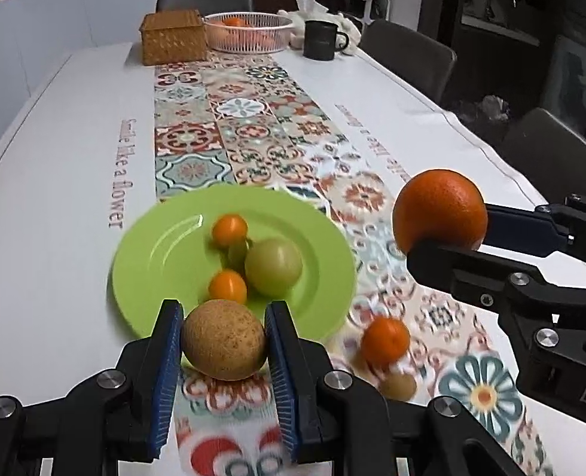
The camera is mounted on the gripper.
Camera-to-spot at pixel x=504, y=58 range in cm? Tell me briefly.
The spot at pixel x=504, y=58 sits about 197.0 cm away.

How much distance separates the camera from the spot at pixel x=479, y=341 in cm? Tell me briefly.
That's 31.3 cm.

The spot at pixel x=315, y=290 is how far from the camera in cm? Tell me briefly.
Approximately 32.5 cm.

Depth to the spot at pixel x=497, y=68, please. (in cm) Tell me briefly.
About 200.7 cm.

